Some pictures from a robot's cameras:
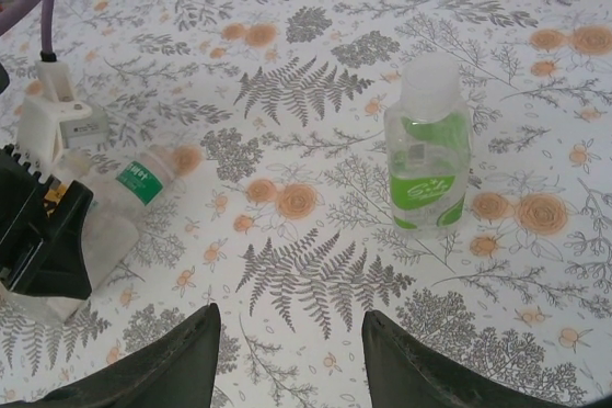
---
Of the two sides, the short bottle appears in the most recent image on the right.
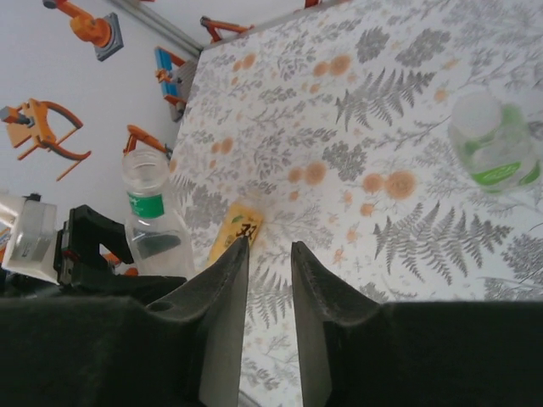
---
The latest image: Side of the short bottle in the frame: left.
